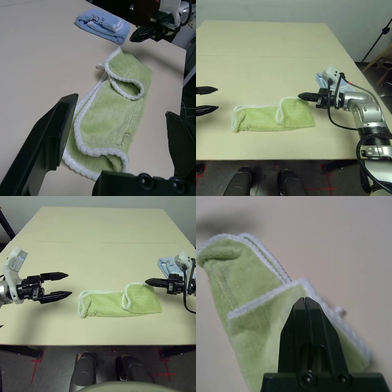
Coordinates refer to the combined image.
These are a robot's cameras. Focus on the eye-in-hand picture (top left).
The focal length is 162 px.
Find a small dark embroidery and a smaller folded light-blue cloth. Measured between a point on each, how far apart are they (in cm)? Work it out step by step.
Small dark embroidery: pixel (123, 139), depth ≈ 24.2 cm
Smaller folded light-blue cloth: pixel (102, 25), depth ≈ 49.8 cm
Difference in the image plane ≈ 29.2 cm
Depth difference = 49.8 - 24.2 = 25.6 cm
Straight-line distance = √(difference in the image plane² + depth difference²) = √(29.2² + 25.6²) = 38.8 cm
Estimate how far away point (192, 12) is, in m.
0.380
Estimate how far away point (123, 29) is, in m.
0.529
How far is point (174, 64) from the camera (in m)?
0.534
